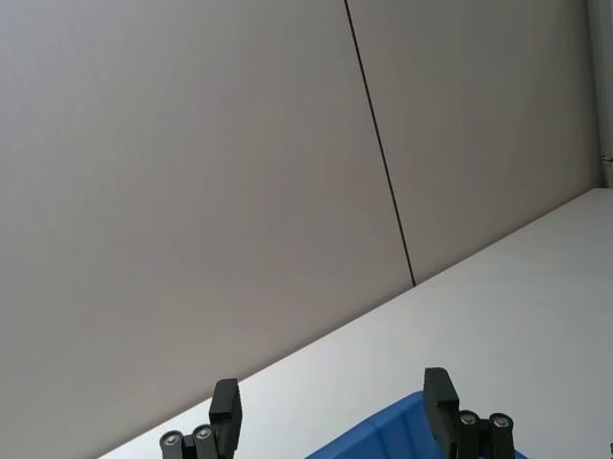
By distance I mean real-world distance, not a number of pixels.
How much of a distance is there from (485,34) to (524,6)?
0.085 metres

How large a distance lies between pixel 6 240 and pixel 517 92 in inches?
27.19

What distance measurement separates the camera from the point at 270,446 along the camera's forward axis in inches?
16.79

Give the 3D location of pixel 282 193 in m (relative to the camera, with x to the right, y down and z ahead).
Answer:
(-0.028, -0.044, 0.549)

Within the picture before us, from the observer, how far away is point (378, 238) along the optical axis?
0.620 metres

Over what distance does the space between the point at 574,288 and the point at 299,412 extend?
0.355 metres

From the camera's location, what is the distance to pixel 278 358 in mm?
578

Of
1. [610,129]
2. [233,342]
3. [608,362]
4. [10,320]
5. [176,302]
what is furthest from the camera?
[610,129]

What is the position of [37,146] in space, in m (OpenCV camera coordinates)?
(-0.257, -0.079, 0.430)

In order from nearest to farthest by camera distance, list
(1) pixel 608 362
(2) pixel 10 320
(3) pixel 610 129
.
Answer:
(1) pixel 608 362
(2) pixel 10 320
(3) pixel 610 129

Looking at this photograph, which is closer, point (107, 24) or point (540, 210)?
point (107, 24)

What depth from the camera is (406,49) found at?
0.592 meters

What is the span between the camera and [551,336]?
1.520 feet

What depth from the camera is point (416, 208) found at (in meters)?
0.640

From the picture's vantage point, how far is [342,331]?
589mm

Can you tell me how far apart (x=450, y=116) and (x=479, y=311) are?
275 millimetres

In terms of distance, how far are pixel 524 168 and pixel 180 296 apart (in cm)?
55.6

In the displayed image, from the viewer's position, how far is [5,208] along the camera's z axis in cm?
42.5

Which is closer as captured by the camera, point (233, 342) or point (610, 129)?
point (233, 342)

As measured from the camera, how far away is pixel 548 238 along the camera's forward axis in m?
0.672

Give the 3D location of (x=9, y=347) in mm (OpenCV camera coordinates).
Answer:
(-289, 115, 436)

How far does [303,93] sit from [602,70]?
0.515 metres

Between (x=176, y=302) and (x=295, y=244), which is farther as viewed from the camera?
(x=295, y=244)
